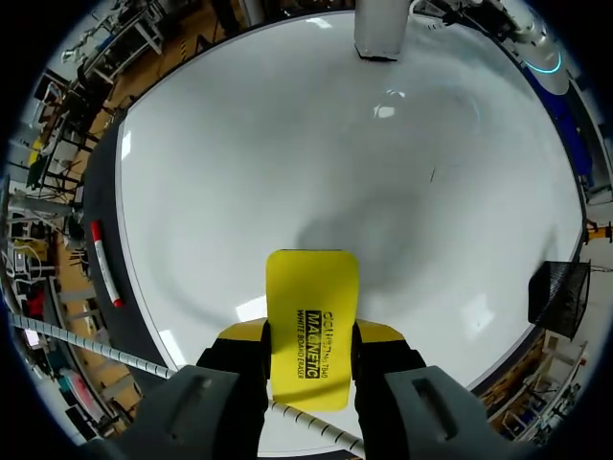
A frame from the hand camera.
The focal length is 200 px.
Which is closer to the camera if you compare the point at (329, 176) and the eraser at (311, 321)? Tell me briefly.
The eraser at (311, 321), I think.
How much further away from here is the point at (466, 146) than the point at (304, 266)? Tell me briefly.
That's about 5.6 cm.
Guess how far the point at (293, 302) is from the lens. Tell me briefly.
Roughly 9.4 cm.
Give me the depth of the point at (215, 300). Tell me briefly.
That's 15.9 cm.
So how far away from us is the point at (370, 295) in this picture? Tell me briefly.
Roughly 15.2 cm from the viewpoint.
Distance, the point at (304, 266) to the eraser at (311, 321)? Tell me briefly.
About 2.8 cm apart.
